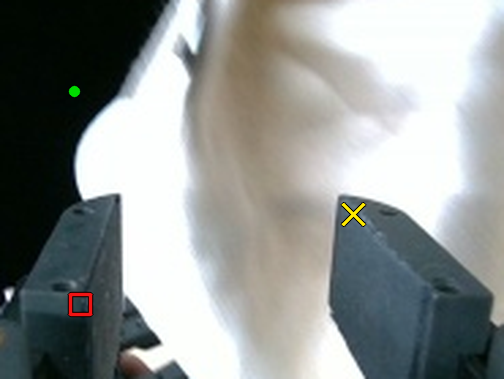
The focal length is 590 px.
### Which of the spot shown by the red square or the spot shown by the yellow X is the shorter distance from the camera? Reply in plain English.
The spot shown by the red square is in front.

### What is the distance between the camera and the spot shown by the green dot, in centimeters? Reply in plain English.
That's 124.8 cm.

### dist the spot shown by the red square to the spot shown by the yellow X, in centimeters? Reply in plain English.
It comes to 4.8 cm.

